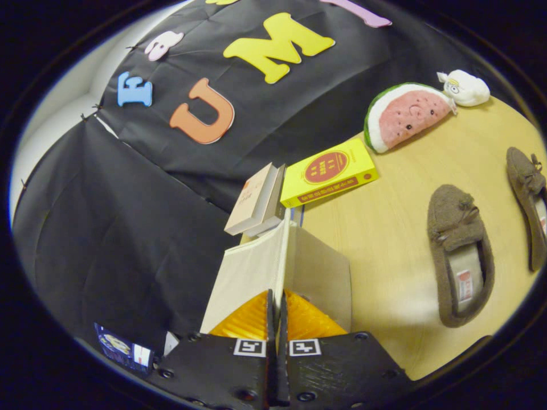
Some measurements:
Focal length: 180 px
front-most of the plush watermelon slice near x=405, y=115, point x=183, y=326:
plush watermelon slice near x=405, y=115
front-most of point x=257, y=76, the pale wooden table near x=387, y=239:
pale wooden table near x=387, y=239
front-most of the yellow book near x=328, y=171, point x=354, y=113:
yellow book near x=328, y=171
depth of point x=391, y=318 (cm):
18
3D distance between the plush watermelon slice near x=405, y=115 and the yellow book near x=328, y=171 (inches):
11
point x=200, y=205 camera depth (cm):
103
